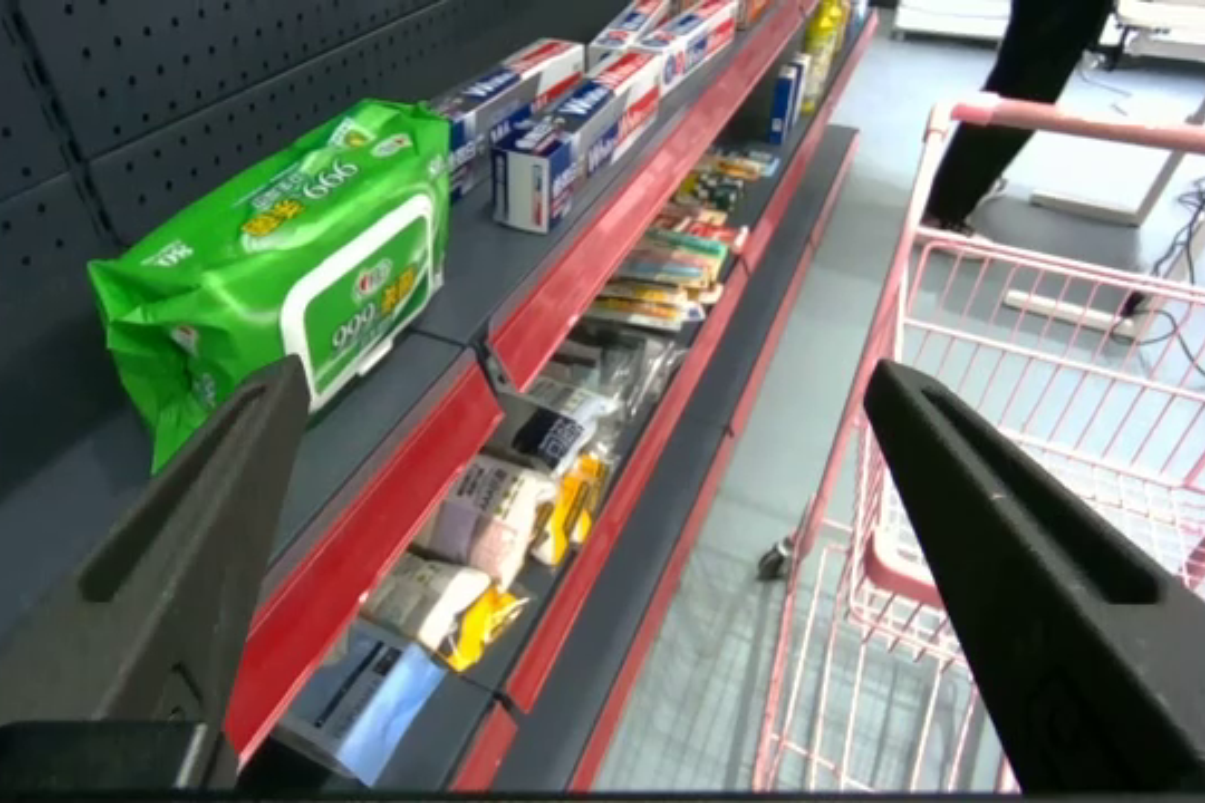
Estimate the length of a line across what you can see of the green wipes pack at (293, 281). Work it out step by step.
True span: about 19.0 cm
Endpoints: (123, 383), (447, 190)
Apparent span = sqrt((447 - 123)^2 + (383 - 190)^2) = 377 px
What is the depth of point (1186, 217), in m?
2.346
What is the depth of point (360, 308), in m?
0.360
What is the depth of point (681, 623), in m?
1.295
